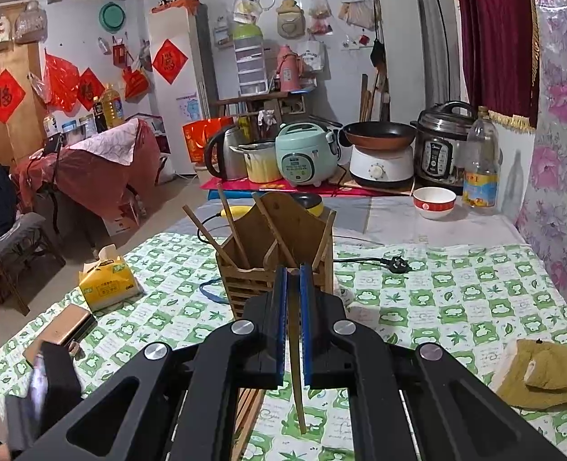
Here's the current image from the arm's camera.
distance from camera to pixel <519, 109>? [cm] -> 42.5 centimeters or so.
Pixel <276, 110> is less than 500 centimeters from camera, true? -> yes
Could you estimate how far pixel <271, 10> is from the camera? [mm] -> 1911 millimeters from the camera.
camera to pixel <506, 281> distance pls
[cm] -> It's roughly 38.1 centimeters from the lens.
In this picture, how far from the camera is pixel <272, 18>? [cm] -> It's about 194.4 centimeters away.
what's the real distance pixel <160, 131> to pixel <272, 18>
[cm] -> Just about 169.8 centimeters.
